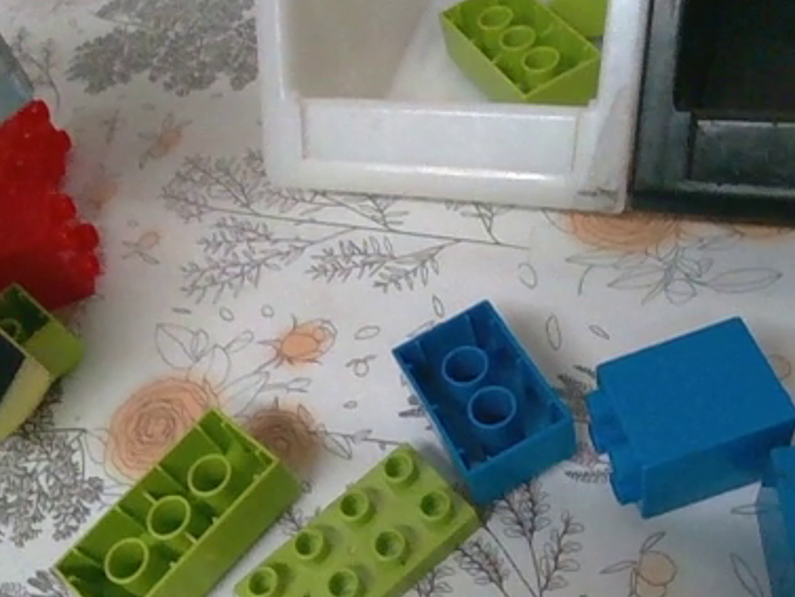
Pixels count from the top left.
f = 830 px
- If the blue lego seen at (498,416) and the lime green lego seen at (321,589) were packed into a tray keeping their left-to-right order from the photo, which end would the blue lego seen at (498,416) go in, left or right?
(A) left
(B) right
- B
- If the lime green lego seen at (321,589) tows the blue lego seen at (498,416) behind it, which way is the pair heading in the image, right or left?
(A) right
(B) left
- B
